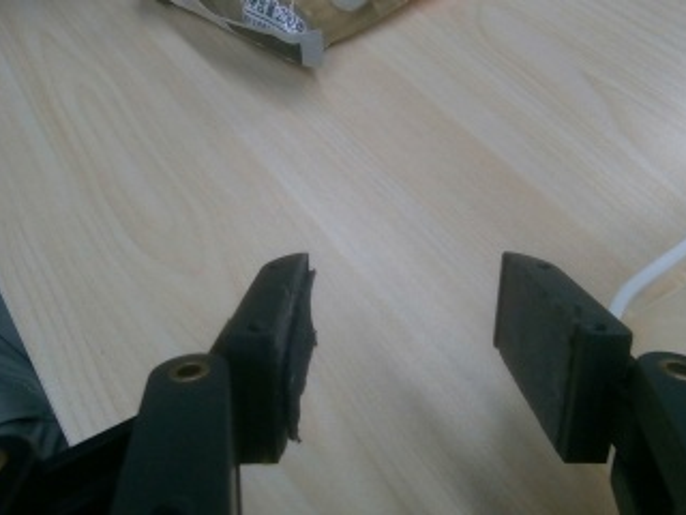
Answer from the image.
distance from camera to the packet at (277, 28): 209 mm
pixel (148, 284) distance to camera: 177 mm
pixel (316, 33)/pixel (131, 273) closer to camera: pixel (131, 273)
